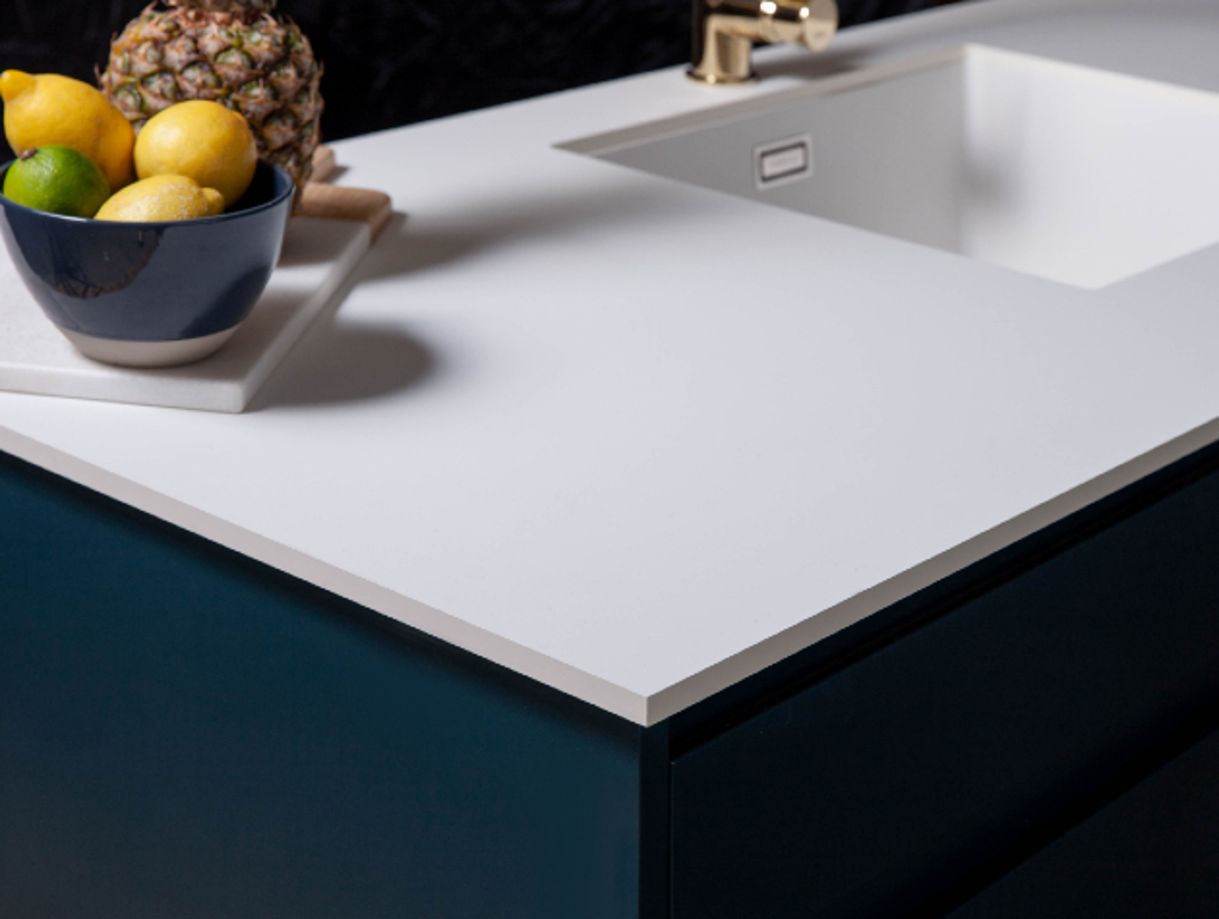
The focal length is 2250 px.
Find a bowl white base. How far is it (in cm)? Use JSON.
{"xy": [148, 349], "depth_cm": 123.2}
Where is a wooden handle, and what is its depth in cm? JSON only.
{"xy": [347, 206], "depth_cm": 147.4}
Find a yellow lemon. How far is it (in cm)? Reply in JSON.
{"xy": [163, 202], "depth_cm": 120.6}
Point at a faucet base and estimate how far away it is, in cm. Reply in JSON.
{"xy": [720, 78], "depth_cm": 182.4}
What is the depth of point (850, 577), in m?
1.08
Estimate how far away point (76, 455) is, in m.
1.18
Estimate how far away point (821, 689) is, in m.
1.10
